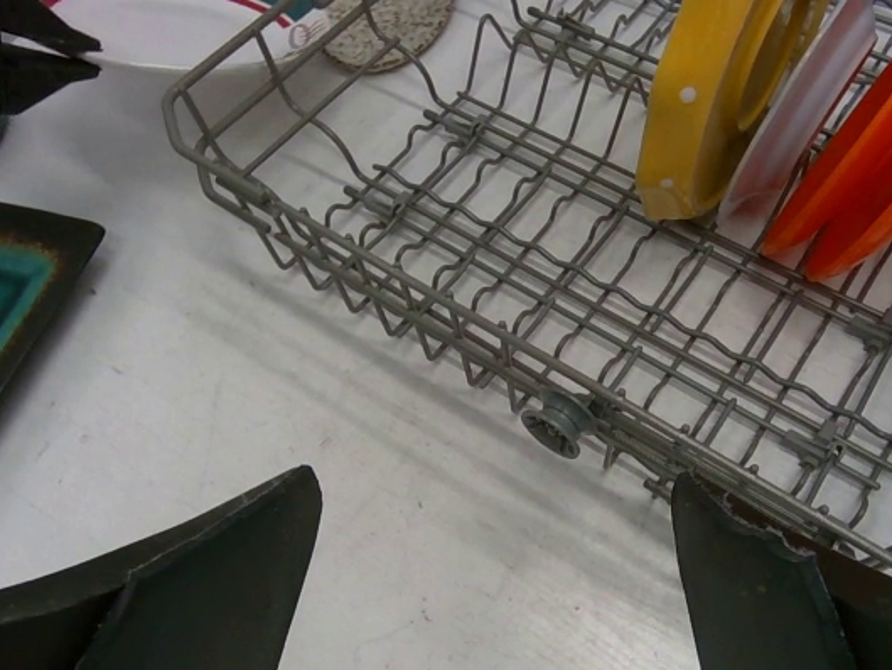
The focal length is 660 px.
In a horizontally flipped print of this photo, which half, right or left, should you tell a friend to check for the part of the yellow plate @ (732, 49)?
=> left
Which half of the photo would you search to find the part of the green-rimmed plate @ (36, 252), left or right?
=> left
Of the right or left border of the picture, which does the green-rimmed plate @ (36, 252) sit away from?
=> right
